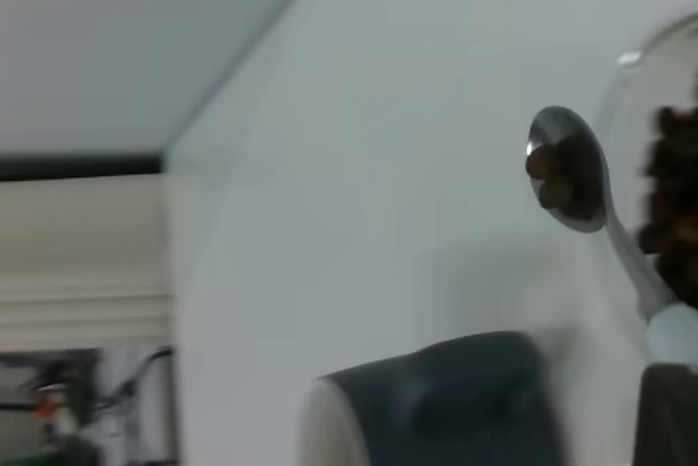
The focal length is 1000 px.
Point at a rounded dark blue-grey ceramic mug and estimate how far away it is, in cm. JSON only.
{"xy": [433, 450], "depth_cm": 37.0}
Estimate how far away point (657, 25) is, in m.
0.347
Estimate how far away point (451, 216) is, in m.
0.478
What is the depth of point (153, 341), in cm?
102.5
